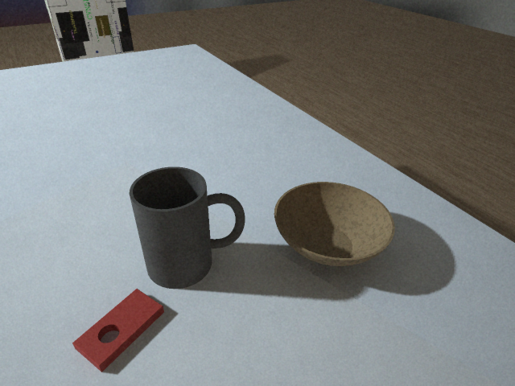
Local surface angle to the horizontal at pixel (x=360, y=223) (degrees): 44°
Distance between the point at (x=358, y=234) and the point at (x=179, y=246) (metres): 0.210 m
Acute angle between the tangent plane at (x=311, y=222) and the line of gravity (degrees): 50°
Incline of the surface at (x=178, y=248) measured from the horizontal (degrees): 90°
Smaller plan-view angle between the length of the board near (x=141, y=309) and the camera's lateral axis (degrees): 56°
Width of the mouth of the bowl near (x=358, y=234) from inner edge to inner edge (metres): 0.124 m
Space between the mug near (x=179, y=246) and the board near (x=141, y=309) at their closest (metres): 0.019 m
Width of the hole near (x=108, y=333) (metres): 0.018 m
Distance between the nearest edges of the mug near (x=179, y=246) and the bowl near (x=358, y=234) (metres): 0.034 m
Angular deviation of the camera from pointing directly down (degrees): 53°
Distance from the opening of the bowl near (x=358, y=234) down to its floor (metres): 0.042 m
